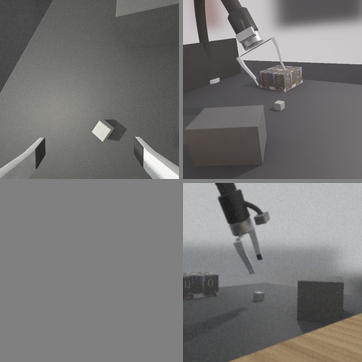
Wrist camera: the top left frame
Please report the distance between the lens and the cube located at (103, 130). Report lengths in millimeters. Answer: Its depth is about 208 millimeters.
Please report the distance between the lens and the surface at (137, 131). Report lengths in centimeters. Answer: I'd say 20.9 centimeters.
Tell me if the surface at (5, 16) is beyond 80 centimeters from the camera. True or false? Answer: true
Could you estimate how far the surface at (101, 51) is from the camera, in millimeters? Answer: Approximately 262 millimeters.
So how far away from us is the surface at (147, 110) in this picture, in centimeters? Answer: About 20.8 centimeters.
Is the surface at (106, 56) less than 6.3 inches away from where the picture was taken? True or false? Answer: false
